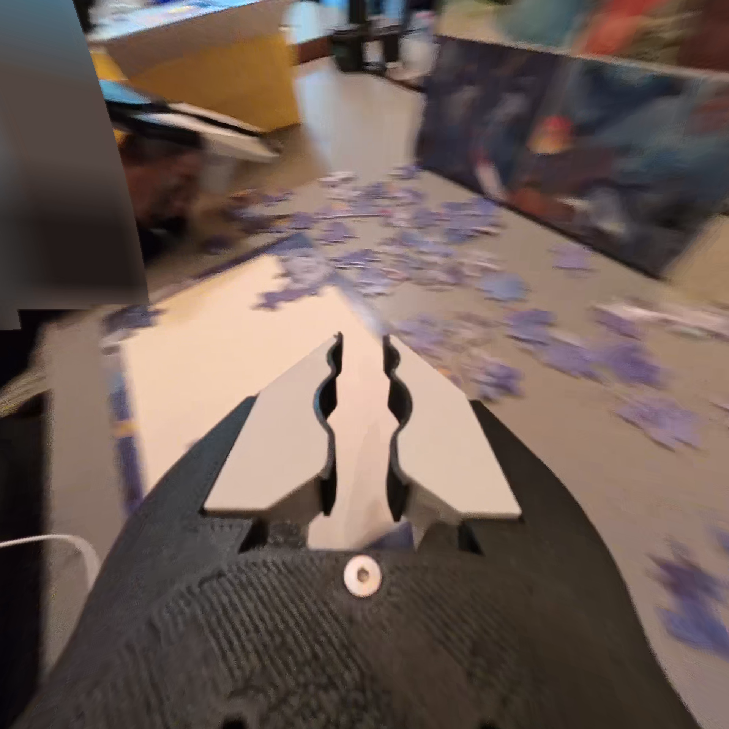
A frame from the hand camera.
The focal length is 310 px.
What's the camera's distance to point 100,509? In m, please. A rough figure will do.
0.19 m
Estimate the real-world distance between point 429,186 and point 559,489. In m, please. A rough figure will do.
0.37 m
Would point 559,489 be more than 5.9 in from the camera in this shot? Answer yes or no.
No
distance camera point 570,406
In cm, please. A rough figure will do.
19 cm
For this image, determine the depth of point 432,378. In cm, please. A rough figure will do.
10 cm
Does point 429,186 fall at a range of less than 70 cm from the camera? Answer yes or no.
Yes
